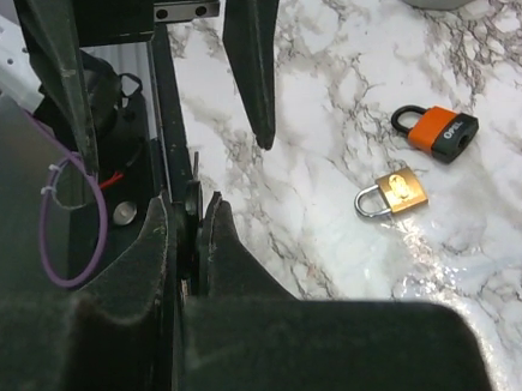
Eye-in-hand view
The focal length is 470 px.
- how long is the orange-and-black padlock seen at (436,132)
- 7.2 cm.
- What does the orange-and-black padlock seen at (436,132) measure across?
- 4.4 cm.
- I need to know which is nearer the camera, the key or the small brass padlock seen at (393,193).
- The key.
